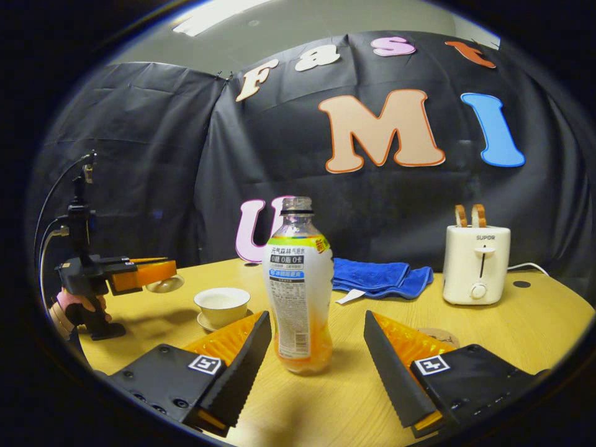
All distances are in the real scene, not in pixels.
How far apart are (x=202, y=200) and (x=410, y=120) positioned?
3.035ft

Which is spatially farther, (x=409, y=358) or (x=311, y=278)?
(x=311, y=278)

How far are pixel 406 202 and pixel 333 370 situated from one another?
1.723 feet

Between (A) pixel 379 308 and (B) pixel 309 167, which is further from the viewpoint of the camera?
(B) pixel 309 167

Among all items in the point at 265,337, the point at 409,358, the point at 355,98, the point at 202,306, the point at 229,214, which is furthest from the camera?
the point at 229,214

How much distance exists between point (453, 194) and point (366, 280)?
37.6 centimetres

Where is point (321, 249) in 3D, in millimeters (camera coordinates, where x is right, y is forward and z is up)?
(18, 156, -24)

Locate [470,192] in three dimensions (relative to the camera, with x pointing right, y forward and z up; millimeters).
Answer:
(481, 399, 107)

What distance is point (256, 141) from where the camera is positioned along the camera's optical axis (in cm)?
78.0

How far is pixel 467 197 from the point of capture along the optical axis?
1.337 feet

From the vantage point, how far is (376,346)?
0.097 metres

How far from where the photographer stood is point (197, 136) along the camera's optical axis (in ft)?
2.935

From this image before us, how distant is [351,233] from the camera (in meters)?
0.638

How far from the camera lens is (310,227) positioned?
0.166 m

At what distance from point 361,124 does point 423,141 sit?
0.209 metres

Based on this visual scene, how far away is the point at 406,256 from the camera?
0.542 m

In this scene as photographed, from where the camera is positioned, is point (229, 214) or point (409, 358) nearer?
point (409, 358)

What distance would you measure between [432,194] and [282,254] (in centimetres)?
52.5

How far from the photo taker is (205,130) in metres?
0.912

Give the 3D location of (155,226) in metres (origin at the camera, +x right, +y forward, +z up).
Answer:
(-0.719, 0.814, -0.013)

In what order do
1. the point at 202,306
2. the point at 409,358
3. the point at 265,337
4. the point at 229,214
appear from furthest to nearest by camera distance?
the point at 229,214
the point at 202,306
the point at 265,337
the point at 409,358

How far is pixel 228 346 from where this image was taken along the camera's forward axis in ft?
0.290

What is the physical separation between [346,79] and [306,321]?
0.835 metres
